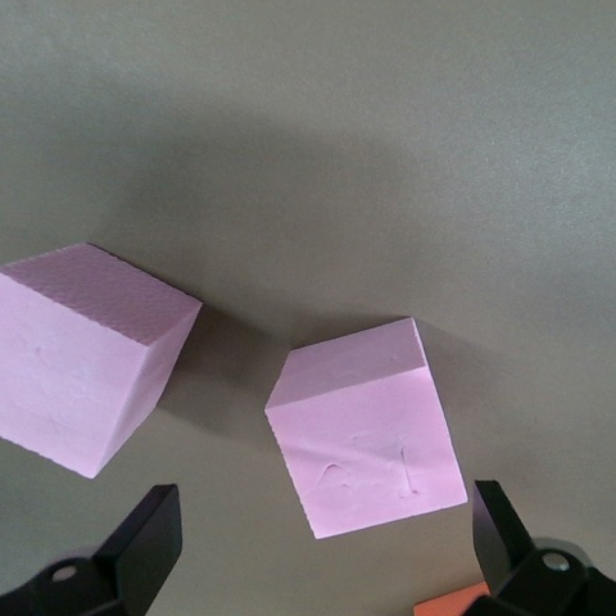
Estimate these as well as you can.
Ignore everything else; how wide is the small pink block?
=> 62 mm.
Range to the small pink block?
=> 184 mm.
